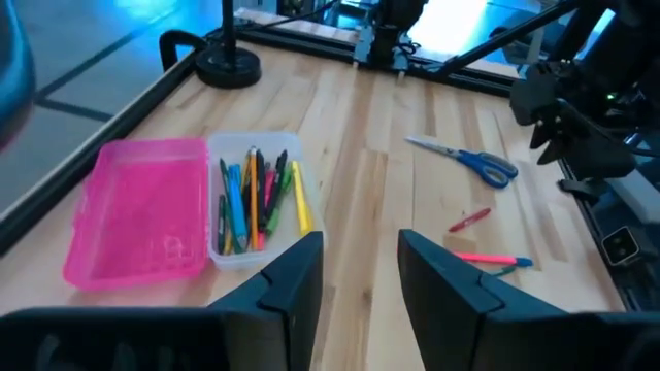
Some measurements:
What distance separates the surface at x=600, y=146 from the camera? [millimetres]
approximately 368 millimetres
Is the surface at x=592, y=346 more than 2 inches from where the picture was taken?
no
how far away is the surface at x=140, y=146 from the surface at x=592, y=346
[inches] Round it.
approximately 20 inches
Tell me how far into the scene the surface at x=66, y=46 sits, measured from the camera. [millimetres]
approximately 2244 millimetres
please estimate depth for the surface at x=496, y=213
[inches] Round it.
approximately 20 inches
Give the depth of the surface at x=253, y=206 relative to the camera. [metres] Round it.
approximately 0.42 metres
